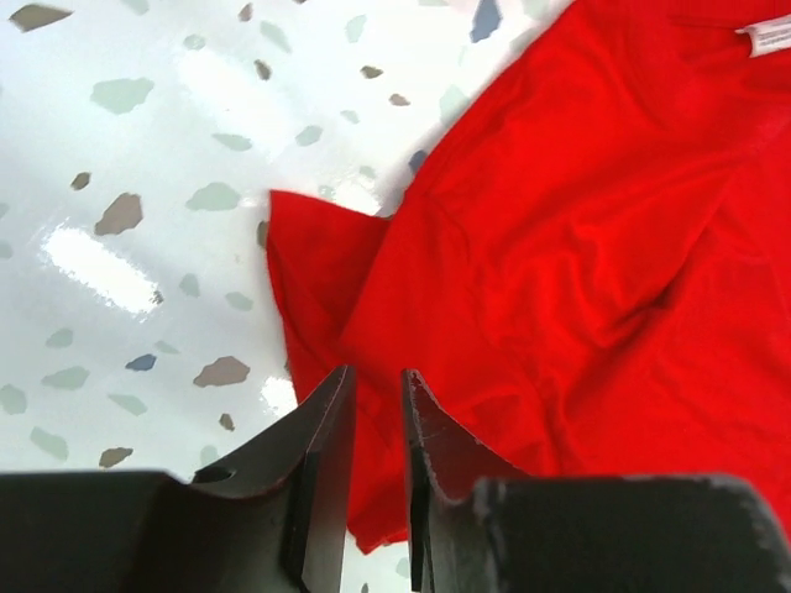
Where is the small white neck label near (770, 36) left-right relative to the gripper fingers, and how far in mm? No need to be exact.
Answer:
190 mm right
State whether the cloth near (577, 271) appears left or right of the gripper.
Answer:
Right
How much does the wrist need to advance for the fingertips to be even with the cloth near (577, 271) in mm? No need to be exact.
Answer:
92 mm
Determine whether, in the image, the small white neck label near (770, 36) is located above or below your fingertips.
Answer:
Above
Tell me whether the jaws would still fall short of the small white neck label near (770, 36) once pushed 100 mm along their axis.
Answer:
Yes
